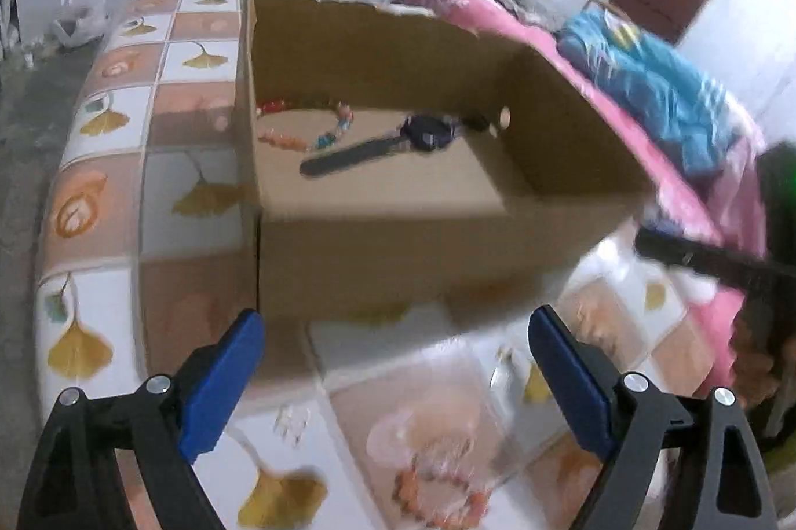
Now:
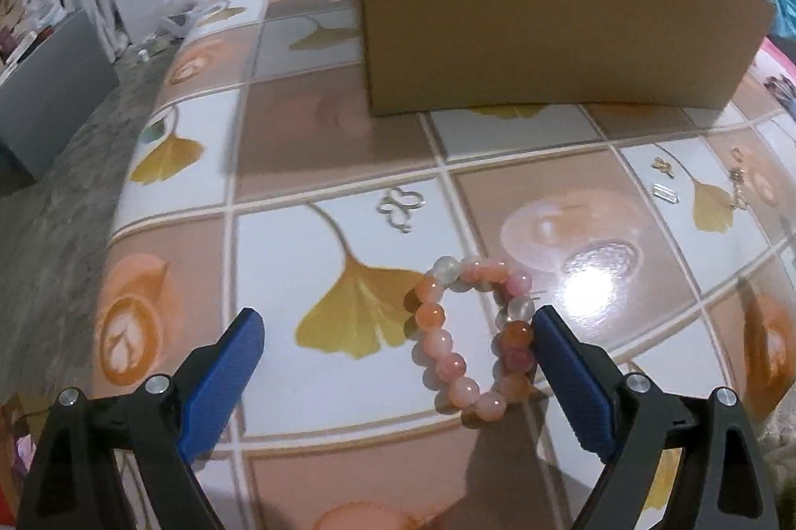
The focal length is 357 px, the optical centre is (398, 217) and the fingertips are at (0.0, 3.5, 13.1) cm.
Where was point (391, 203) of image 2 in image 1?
[283, 426]
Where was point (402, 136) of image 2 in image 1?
[287, 356]
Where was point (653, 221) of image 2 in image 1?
[487, 413]
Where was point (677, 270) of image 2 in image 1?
[500, 447]
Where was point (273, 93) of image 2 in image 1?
[164, 285]
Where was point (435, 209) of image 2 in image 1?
[317, 428]
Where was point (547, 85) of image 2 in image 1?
[414, 296]
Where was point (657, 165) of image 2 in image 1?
[500, 354]
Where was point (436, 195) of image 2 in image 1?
[317, 415]
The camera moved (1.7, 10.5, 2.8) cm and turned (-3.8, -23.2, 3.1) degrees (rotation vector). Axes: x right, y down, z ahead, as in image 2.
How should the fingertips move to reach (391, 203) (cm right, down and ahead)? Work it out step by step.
Match in image 1: (283, 426)
Lens distortion: too large to triangulate
Estimated depth ≈ 14.6 cm
Right of the camera = (x − centre x) × depth / focal length = (391 − 398) × 14.6 / 357 = -0.3 cm
Down from the camera = (y − centre y) × depth / focal length = (203 − 217) × 14.6 / 357 = -0.6 cm
Offset = (right, down, depth) − fingertips = (-0.3, -0.6, 14.6) − (0.0, 3.5, 13.1) = (-0.3, -4.1, 1.5) cm
Between the fingers? no
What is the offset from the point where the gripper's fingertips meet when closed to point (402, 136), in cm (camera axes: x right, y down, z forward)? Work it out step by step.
Match in image 1: (287, 356)
Lens distortion: too large to triangulate
Estimated depth ≈ 16.8 cm
Right of the camera = (x − centre x) × depth / focal length = (402 − 398) × 16.8 / 357 = 0.2 cm
Down from the camera = (y − centre y) × depth / focal length = (136 − 217) × 16.8 / 357 = -3.8 cm
Offset = (right, down, depth) − fingertips = (0.2, -3.8, 16.8) − (0.0, 3.5, 13.1) = (0.2, -7.3, 3.7) cm
Between the fingers? no
